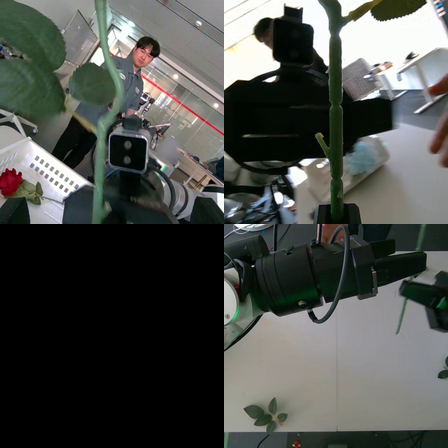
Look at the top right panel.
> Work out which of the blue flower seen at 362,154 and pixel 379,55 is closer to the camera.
the blue flower seen at 362,154
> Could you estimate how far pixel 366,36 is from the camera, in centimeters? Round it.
roughly 385 cm
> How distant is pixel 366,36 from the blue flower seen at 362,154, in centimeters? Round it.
roughly 360 cm
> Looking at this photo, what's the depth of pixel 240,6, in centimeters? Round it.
roughly 353 cm
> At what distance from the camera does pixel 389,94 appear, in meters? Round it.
roughly 4.22 m
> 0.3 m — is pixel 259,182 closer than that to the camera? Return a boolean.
false
